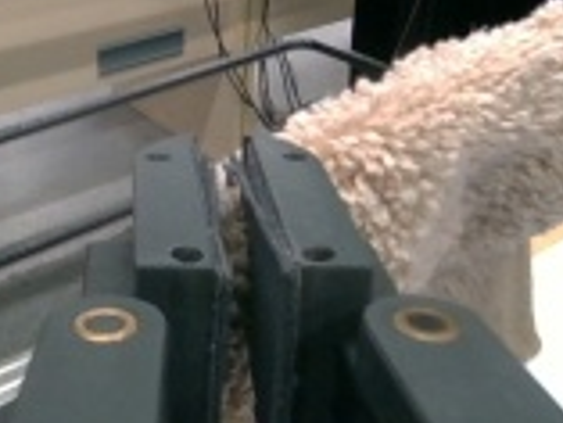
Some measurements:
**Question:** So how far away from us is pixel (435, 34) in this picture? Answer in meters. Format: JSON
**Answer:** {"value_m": 1.622}

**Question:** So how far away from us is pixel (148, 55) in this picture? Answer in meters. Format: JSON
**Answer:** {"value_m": 1.617}

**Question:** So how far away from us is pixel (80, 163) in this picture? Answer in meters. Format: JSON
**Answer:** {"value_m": 1.922}

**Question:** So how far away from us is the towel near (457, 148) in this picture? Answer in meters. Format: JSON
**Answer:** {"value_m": 0.144}

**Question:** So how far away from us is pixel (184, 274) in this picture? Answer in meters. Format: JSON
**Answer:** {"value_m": 0.081}

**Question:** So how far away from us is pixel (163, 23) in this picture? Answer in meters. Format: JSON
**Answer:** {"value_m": 1.608}

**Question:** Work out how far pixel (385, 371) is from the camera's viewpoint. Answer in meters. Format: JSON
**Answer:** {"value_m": 0.070}

